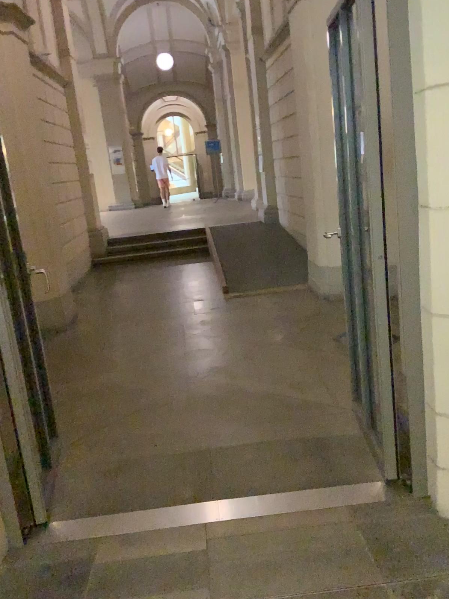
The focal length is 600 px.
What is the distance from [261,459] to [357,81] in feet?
5.94

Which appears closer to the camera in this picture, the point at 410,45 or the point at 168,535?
the point at 410,45

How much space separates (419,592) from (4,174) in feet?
8.12

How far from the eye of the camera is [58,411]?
3858mm

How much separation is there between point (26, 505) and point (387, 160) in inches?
80.4

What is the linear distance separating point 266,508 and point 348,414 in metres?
1.02

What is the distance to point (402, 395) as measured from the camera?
252cm

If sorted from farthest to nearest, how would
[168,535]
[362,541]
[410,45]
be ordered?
[168,535] > [362,541] > [410,45]

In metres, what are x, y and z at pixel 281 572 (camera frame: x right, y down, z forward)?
(0.20, 0.99, 2.19)

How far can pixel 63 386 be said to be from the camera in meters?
4.35

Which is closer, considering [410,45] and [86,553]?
[410,45]

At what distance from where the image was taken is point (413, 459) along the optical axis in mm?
2553

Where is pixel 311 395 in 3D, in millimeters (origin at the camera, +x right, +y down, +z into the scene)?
(547, 598, 3774)

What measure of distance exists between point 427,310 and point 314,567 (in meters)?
1.03

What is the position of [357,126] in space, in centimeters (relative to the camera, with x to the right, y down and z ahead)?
(56, -73, 255)

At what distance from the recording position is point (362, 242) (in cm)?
266

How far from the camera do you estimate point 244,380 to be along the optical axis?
412 centimetres

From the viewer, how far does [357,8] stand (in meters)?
2.38

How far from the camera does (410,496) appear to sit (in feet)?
8.46

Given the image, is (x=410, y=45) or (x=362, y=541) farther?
(x=362, y=541)

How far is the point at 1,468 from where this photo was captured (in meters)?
2.44

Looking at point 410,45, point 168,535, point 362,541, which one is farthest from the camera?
point 168,535

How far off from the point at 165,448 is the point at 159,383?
39.9 inches
